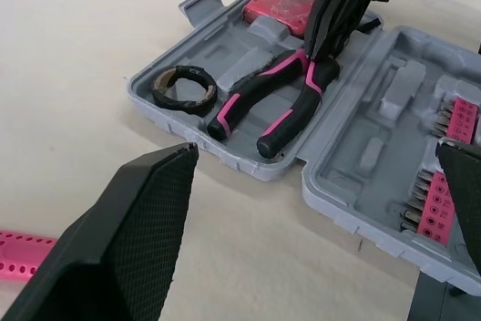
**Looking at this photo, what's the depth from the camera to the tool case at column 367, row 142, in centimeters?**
23.5 cm.

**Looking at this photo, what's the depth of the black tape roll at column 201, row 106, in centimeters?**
23.4 cm.

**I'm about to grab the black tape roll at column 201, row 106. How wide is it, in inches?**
1.7 in.

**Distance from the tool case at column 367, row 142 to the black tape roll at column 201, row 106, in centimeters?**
11.1 cm.

